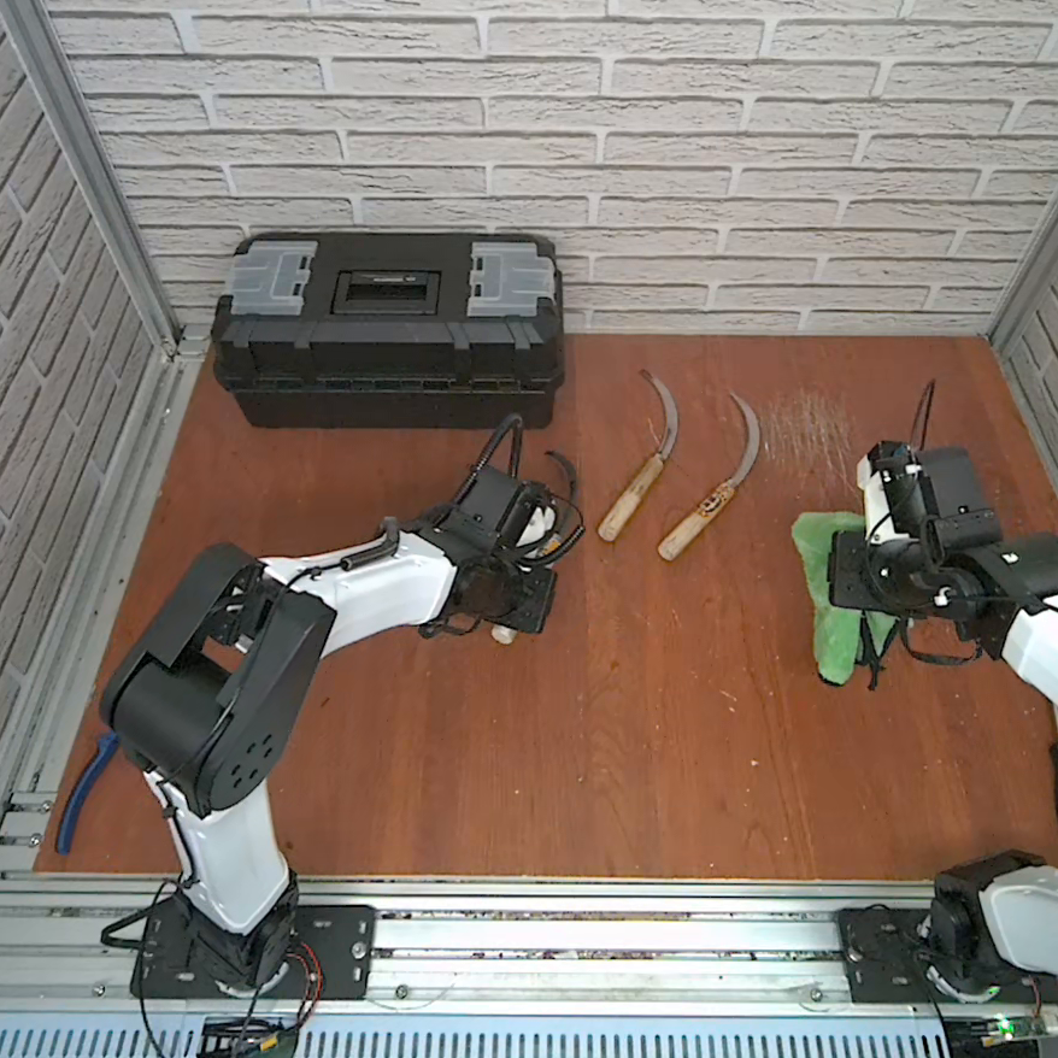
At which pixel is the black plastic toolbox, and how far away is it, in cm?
(391, 329), 99.8 cm
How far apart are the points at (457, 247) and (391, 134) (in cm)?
15.2
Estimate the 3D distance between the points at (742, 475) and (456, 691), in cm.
43.1
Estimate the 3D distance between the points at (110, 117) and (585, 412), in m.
0.667
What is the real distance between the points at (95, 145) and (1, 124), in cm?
13.9
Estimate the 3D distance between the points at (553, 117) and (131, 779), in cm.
83.5
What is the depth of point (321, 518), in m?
1.061
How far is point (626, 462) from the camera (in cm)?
109.0
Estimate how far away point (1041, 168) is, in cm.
107.6
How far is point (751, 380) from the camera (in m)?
1.197
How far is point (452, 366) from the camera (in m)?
1.011
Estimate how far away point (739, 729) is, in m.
0.888
